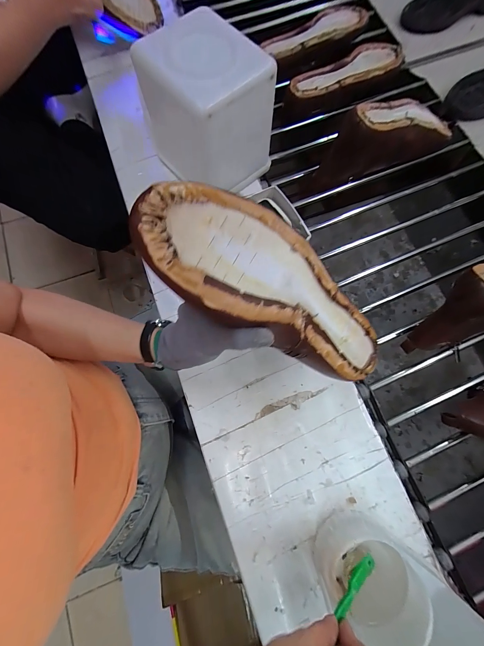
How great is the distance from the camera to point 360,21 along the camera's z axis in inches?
23.04

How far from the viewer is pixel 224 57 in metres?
0.331

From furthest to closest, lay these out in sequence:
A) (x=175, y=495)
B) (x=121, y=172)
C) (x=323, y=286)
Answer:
1. (x=121, y=172)
2. (x=175, y=495)
3. (x=323, y=286)

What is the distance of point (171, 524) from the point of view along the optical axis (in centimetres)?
41.5

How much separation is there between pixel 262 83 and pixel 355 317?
0.316m

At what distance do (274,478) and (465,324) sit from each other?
0.350 m

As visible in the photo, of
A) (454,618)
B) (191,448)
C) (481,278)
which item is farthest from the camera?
(191,448)

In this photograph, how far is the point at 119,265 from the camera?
1247mm

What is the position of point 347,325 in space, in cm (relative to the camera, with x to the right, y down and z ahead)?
(10.0, 0.3, 25.7)

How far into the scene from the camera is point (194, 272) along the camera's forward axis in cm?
18.1

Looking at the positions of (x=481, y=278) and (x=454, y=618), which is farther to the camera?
(x=481, y=278)

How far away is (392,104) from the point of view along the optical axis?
1.578 feet

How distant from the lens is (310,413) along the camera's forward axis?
379mm

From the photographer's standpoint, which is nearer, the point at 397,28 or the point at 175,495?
the point at 175,495

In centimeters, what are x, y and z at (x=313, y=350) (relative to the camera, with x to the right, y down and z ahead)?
(6.5, 2.5, 24.7)

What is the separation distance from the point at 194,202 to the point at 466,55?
927 mm

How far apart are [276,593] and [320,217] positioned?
595mm

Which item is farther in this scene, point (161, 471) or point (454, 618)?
point (161, 471)

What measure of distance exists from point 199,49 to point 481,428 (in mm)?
612

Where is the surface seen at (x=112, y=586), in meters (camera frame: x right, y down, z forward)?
(-0.464, 0.943, 0.972)

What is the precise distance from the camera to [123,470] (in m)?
0.299

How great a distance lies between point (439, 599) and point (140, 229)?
17.60 inches

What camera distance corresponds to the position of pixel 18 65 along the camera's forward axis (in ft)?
1.619
